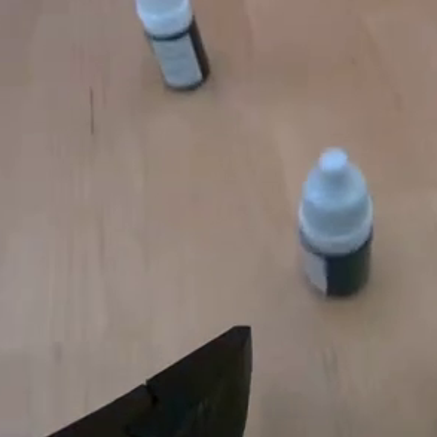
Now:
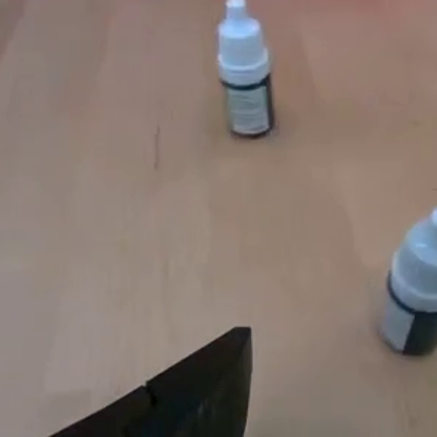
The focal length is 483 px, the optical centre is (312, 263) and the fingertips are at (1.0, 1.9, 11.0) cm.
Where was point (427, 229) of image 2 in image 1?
[318, 174]
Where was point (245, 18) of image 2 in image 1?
out of view
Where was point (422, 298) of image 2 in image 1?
[329, 241]
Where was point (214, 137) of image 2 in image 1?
[148, 92]
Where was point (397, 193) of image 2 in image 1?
[329, 136]
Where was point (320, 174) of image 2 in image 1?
[254, 122]
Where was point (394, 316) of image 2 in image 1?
[310, 262]
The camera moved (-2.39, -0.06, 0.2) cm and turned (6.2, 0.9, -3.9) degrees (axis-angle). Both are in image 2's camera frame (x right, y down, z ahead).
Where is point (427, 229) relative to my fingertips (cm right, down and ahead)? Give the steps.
Same point in image 1: (318, 174)
Lens distortion: small
Without the rotation = (318, 174) rotated by (-6.2, -0.9, 3.9) degrees = (315, 228)
Parallax in x = 315 - 427 = -112 px
Pixels from centre = 315 - 312 = 3 px
Depth = (focal length · move right - pixels from centre · move ahead) / parallax = (483 · (-2.39) - 3 · 0.2) / (-112) = (-1154.37 - 0.6) / (-112) = -1154.97 / (-112) = 10.3 cm
Right of the camera = (x - centre x) · depth / focal length = (427 - 312) · 10.3 / 483 = 2.5 cm
Down from the camera = (y - centre y) · depth / focal length = (229 - 263) · 10.3 / 483 = -0.7 cm
From the fingertips = (right, down, depth) - fingertips = (2.5, -0.7, 10.3) - (1.0, 1.9, 11.0) = (1.5, -2.6, -0.7) cm
Between the fingers? no
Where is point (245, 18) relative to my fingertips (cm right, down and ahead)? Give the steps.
Same point in image 1: out of view, so can't triangulate
Depth ≈ 16.1 cm
Right of the camera = (x - centre x) · depth / focal length = (245 - 312) · 16.1 / 483 = -2.2 cm
Down from the camera = (y - centre y) · depth / focal length = (18 - 263) · 16.1 / 483 = -8.2 cm
From the fingertips = (right, down, depth) - fingertips = (-2.2, -8.2, 16.1) - (1.0, 1.9, 11.0) = (-3.2, -10.1, 5.1) cm
Between the fingers? no
